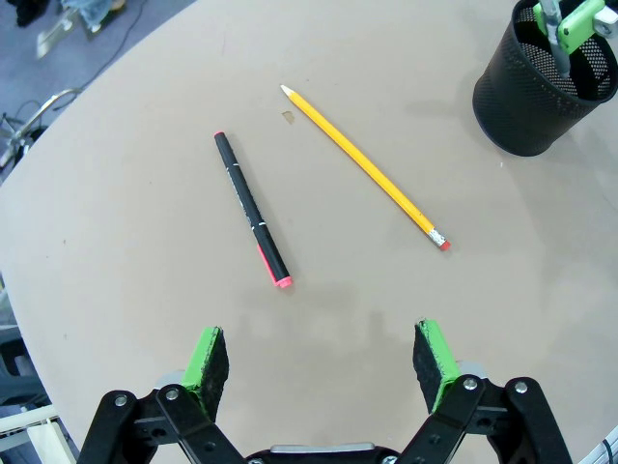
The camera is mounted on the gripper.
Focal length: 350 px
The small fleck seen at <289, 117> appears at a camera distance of 27 cm.
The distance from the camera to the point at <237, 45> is 28 cm.
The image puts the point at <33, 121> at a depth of 118 cm.
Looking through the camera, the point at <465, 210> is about 24 cm away.
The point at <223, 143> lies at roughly 27 cm from the camera.
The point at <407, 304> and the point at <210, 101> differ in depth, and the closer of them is the point at <407, 304>.
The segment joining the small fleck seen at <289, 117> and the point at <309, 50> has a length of 7 cm.
